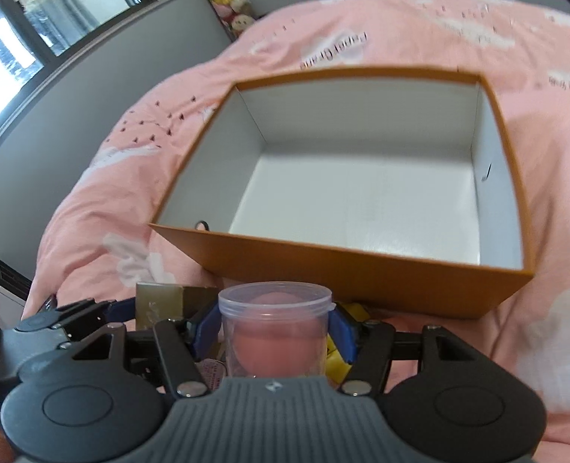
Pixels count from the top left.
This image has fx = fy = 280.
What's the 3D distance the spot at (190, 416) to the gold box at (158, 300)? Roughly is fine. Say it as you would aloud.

Sixteen centimetres

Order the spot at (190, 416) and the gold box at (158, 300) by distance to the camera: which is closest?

The spot at (190, 416)

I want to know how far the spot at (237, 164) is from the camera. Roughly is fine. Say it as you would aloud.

Thirty-five centimetres

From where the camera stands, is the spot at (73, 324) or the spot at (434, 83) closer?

The spot at (73, 324)

